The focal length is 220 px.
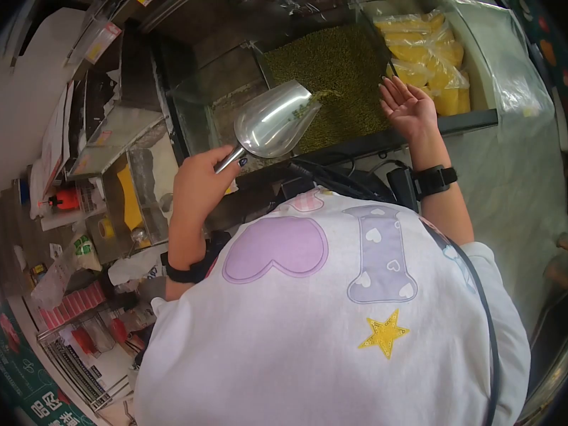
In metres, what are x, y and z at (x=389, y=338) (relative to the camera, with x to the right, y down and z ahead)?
(0.072, 0.084, 0.117)

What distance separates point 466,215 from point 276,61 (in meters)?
0.547

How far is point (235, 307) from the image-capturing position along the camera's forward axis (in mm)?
139

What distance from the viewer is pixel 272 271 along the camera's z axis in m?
0.149

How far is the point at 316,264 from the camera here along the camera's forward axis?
14.9 centimetres

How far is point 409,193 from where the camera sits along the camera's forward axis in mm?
274

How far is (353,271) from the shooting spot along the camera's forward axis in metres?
0.142

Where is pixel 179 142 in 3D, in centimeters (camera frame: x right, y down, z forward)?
(-28.7, -19.6, 53.1)

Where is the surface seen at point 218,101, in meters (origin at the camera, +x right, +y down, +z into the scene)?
(-0.229, -0.397, 0.681)

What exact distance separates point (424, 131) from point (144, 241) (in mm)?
988

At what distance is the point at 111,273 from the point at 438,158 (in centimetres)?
188.7

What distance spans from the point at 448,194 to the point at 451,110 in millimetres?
379

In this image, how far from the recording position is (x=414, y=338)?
0.111 m

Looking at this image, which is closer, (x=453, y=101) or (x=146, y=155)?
(x=453, y=101)

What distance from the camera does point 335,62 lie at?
446 mm

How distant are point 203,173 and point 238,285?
15.8 centimetres

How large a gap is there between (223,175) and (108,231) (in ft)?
3.015

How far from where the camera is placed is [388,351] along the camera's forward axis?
0.371 feet

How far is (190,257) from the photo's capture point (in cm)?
26.7
